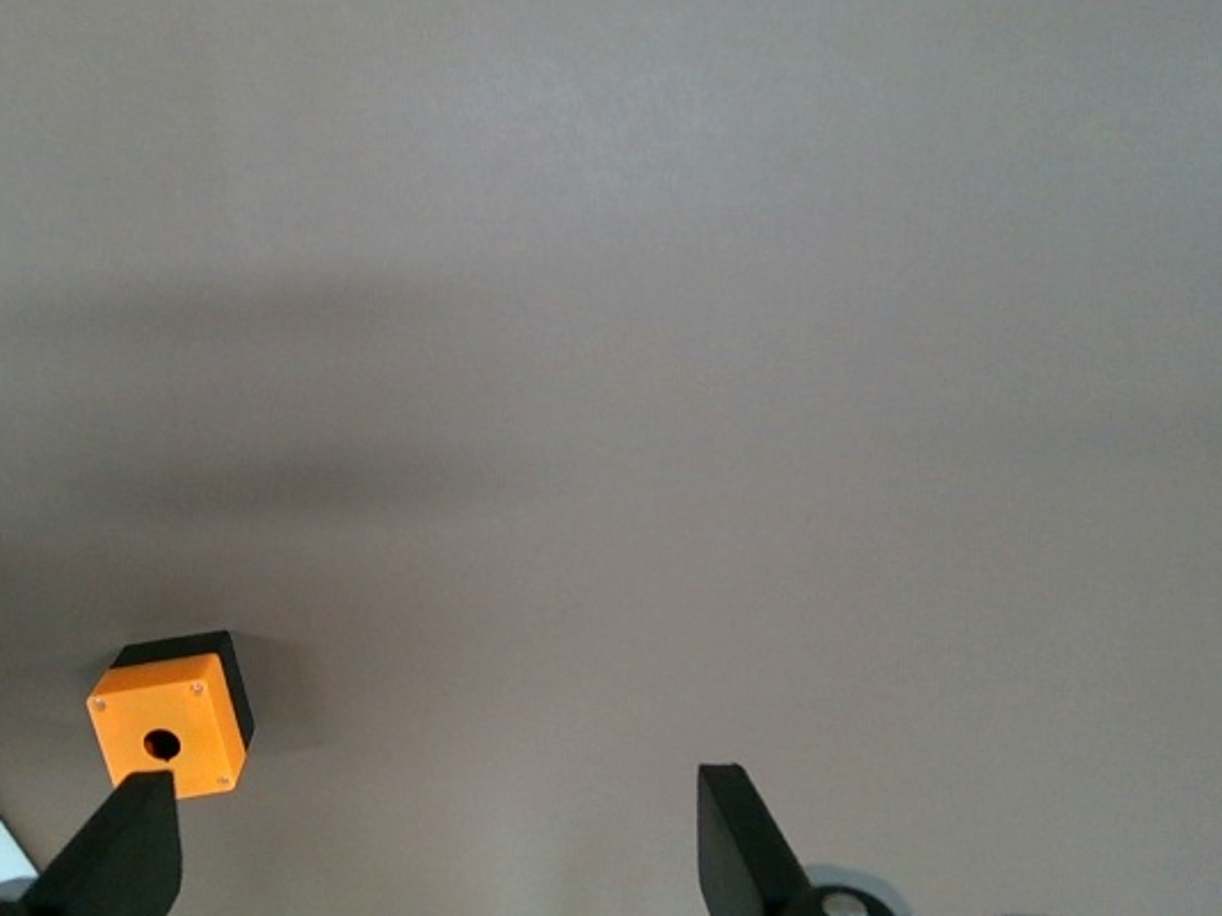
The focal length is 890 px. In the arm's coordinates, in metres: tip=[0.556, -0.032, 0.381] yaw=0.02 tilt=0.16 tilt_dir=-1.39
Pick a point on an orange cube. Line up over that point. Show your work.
Orange cube: pixel (172, 722)
Spot straight below the gripper: (455, 385)
Gap right in the image ≈ -0.170 m
Gap up in the image ≈ -0.189 m
Image right, in the arm's axes = (cos(yaw), sin(yaw)) = (cos(0.02), sin(0.02)) = (1.000, 0.020)
Image up, in the arm's axes = (-sin(yaw), cos(yaw)) = (-0.020, 1.000)
Move = gap right · image right + gap up · image up = -0.170 · (1.000, 0.020) + (-0.189) · (-0.020, 1.000) = (-0.166, -0.192) m
Target = tip + move = (0.556, -0.032) + (-0.166, -0.192) = (0.390, -0.224) m
Length of the move = √((-0.166)² + (-0.192)²) = 0.254 m
Lined up before moving (within 0.02 m)? 0.254 ≥ 0.02, so no
